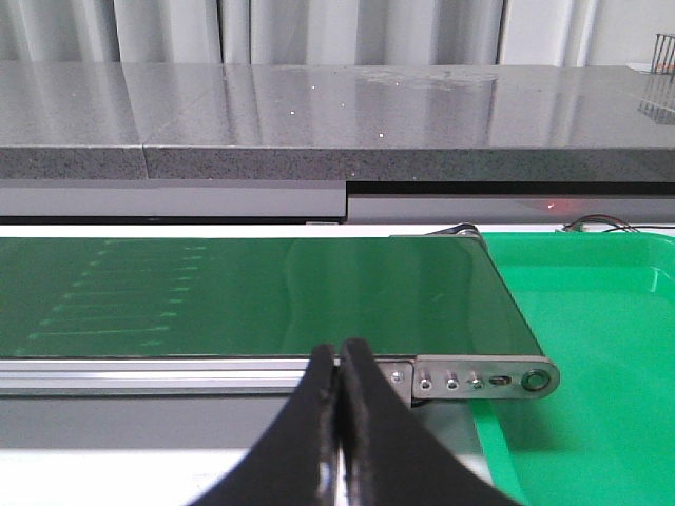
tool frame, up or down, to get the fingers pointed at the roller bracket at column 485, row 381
down
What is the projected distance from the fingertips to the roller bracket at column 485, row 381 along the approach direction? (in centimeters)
about 14.9 cm
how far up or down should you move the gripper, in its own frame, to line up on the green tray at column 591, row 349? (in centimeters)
15.0 cm down
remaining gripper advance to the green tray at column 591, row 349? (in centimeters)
about 25.3 cm
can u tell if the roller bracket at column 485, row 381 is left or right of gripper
right
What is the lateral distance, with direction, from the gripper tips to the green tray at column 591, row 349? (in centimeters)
19.4 cm to the right
